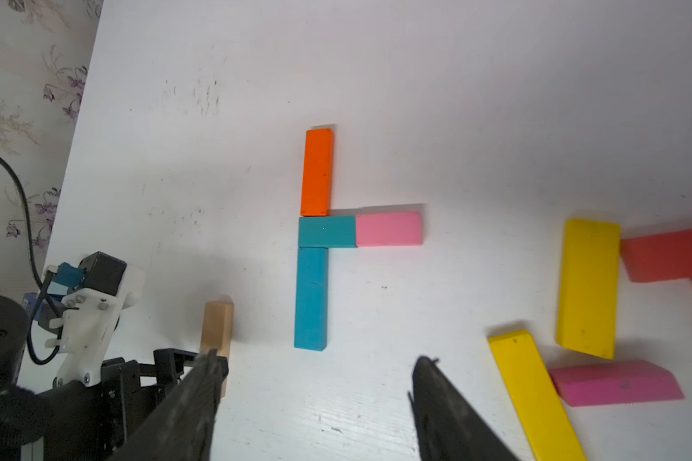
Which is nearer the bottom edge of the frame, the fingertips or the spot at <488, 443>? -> the spot at <488, 443>
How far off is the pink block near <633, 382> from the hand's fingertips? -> approx. 23.4 centimetres
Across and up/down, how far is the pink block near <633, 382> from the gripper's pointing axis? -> 20.4 centimetres to the right, 9.4 centimetres down
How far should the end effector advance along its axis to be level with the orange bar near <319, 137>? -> approx. 25.2 centimetres
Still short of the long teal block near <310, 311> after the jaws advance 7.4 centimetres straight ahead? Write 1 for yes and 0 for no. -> 1
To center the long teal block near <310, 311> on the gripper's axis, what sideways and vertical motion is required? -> 0.2 centimetres to the left, 12.7 centimetres down
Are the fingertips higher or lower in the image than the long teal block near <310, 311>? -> lower
